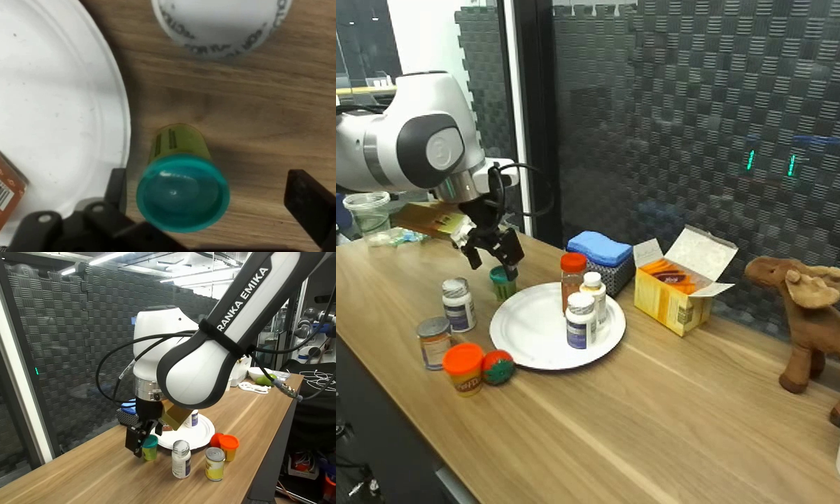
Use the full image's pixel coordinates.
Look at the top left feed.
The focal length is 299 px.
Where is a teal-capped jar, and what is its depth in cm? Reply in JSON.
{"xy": [179, 179], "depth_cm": 16.2}
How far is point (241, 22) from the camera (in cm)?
9.2
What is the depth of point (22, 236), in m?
0.098
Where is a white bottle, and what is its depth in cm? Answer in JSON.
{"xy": [222, 21], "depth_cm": 9.2}
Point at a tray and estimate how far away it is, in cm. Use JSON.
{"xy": [51, 67], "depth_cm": 18.4}
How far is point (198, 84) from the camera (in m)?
0.190
